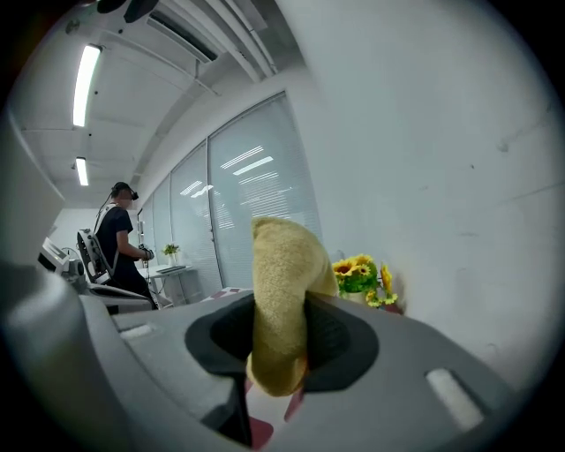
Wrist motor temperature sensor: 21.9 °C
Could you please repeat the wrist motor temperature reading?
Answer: It is 21.9 °C.
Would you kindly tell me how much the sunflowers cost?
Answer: Sorry, the photo can't tell me their price.
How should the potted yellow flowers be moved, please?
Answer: Gently, holding the pot and keeping it upright.
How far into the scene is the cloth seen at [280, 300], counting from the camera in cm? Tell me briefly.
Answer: The distance from the camera to the cloth seen at [280, 300] is 8.0 centimeters.
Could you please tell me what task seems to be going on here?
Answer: Picking up or moving a cloth.
